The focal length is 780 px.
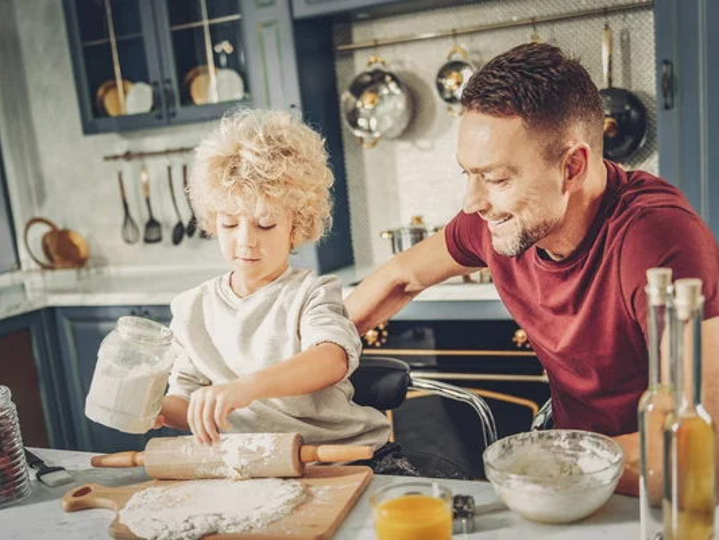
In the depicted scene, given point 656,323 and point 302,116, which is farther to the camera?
point 302,116

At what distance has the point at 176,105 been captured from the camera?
3.20m

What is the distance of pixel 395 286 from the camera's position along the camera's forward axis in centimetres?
185

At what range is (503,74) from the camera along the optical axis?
1.34 metres

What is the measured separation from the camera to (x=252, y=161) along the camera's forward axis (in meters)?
1.43

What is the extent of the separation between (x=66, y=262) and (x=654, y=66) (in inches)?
110

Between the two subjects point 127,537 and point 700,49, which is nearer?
point 127,537

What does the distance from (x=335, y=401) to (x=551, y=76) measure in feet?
2.30

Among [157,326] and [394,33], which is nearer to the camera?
[157,326]

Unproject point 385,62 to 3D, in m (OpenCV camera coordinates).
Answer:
(0.11, -0.85, 3.20)

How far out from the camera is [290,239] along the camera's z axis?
154 cm

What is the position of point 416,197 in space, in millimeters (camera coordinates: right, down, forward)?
(242, -309, 3318)

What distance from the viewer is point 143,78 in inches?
135

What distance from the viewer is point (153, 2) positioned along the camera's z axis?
3.16 metres

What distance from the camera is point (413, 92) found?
321 centimetres

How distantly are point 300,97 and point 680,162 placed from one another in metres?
1.37

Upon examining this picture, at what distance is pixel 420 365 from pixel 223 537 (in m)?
1.79

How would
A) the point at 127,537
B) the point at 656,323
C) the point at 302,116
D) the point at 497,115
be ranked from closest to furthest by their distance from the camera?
the point at 656,323, the point at 127,537, the point at 497,115, the point at 302,116

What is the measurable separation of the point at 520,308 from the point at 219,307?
0.61m

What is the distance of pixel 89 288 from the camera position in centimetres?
340

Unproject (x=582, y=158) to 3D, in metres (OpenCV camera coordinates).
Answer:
(0.40, -0.20, 1.40)

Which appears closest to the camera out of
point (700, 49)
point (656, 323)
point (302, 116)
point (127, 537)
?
point (656, 323)

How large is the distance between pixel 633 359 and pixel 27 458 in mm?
1091
